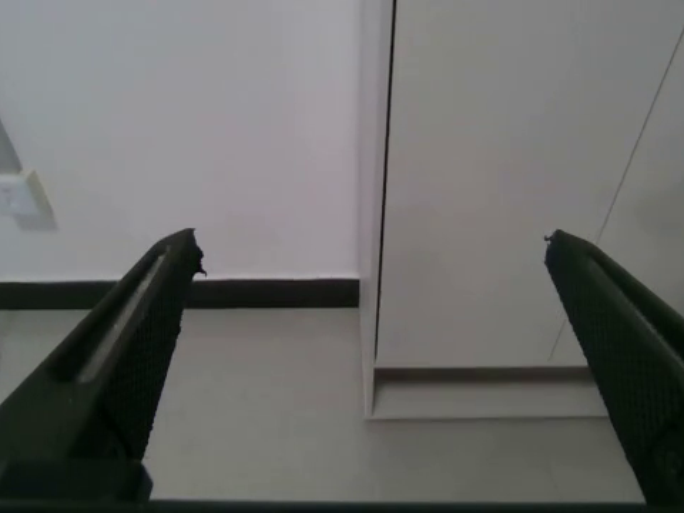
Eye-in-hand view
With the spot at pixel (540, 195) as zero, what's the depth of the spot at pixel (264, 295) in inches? about 13.7 inches
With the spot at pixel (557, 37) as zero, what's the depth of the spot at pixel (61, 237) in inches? about 14.2 inches
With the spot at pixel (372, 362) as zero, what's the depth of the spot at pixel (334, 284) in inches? about 8.3 inches
